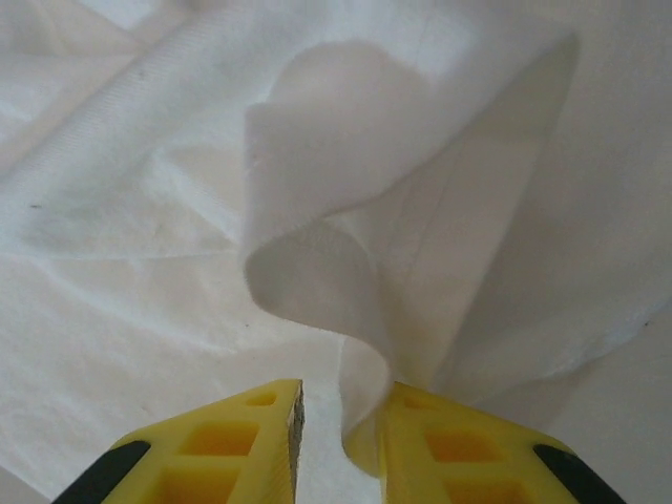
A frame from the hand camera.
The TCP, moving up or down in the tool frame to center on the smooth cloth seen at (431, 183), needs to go 38mm up.
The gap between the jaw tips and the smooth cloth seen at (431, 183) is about 62mm.
